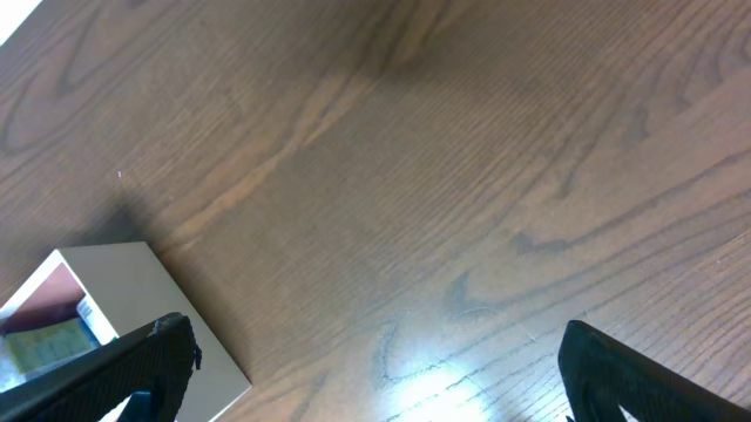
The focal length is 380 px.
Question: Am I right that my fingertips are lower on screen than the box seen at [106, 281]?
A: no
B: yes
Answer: B

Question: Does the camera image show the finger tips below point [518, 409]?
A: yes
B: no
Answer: B

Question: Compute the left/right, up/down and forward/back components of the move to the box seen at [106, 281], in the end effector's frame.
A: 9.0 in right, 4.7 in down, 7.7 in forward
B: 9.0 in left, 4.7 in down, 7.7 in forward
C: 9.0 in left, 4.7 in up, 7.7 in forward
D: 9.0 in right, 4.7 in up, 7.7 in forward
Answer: B

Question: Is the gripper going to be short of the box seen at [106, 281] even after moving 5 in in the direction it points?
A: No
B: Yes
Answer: B

